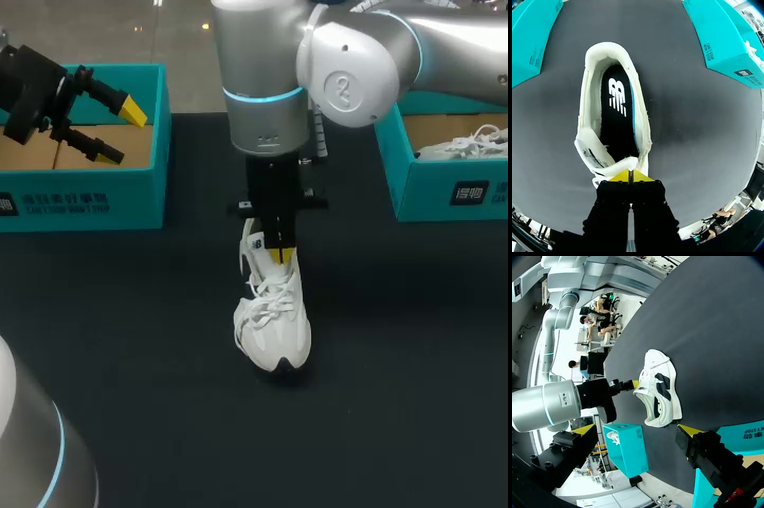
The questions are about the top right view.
Q: which one closer to camera, the spot at pixel (652, 164) or the black insole at (616, 100)?
a: the black insole at (616, 100)
b: the spot at pixel (652, 164)
A: a
Q: In this picture, how far from the camera is the spot at pixel (549, 124)?
a: 4 in
b: 7 in
A: b
Q: Of the spot at pixel (566, 201) and the spot at pixel (557, 107), which sits deeper in the scene?
a: the spot at pixel (566, 201)
b: the spot at pixel (557, 107)
A: a
Q: Along the viewing direction, how far away is the spot at pixel (541, 92)?
a: 3 in
b: 5 in
c: 2 in
d: 7 in
A: d
Q: What's the camera's distance to the spot at pixel (711, 66)?
a: 8 in
b: 15 in
A: a
Q: Roughly how far is the spot at pixel (568, 185) from the black insole at (616, 100) in the actual scene?
a: 10 in
b: 26 in
c: 16 in
A: a
Q: how far away is the spot at pixel (568, 185) from the camera in this shot
a: 8 in
b: 14 in
A: a
